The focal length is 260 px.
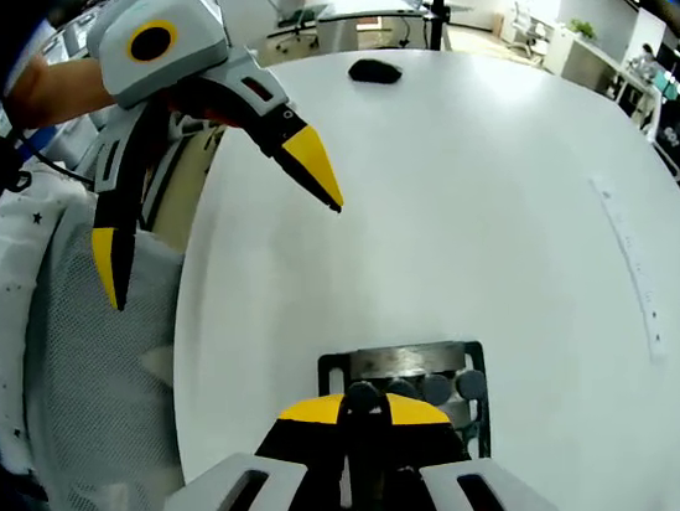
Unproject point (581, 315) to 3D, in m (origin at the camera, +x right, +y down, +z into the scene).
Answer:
(0.253, 0.058, 0.185)

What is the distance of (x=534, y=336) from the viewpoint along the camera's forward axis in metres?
0.188

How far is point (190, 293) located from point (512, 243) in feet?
1.144

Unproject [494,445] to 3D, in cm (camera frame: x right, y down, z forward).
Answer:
(13.0, 16.0, 15.1)

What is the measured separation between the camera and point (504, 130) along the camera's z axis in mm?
316

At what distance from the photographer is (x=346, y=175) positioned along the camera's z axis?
0.296 m

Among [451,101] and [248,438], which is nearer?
[248,438]

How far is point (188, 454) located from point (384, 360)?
8.86 inches

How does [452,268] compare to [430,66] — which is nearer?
[452,268]

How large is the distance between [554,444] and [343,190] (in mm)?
349

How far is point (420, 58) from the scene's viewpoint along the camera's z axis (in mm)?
450

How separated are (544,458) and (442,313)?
0.186 metres

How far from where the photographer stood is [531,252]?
22.5 cm

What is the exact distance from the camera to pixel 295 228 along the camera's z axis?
271 millimetres

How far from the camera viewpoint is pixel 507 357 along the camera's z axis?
7.29 inches

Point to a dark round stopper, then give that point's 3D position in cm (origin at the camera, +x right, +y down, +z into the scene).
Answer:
[361,393], at (0.9, 6.3, 10.9)

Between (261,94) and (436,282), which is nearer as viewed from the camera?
(261,94)

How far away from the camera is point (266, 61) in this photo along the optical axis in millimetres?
2385
